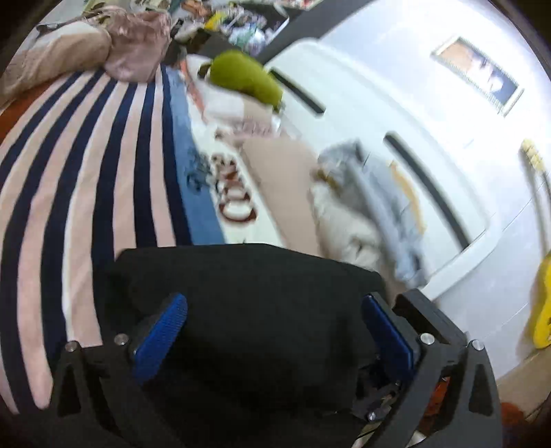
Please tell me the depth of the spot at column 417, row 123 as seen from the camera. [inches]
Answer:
24.7 inches
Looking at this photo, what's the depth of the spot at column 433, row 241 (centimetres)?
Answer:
60.5 centimetres
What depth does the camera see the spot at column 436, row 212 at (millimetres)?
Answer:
602 millimetres
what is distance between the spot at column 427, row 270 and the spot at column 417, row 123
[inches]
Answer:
25.0 inches
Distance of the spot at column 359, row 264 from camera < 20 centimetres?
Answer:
no
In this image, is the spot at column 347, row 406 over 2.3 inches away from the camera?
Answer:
yes
